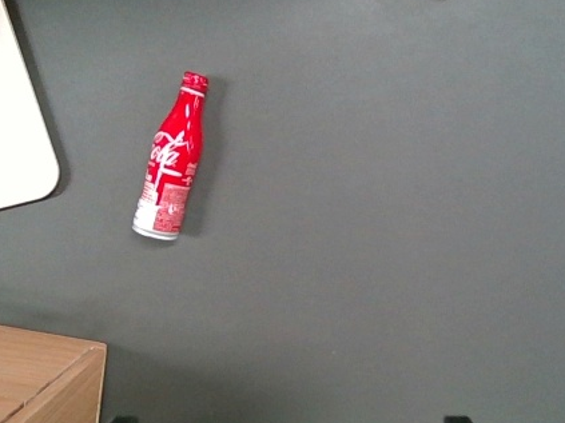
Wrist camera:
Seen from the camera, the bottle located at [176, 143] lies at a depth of 0.562 meters.
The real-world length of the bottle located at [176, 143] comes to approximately 0.188 meters.
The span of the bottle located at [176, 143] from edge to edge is 0.052 meters.
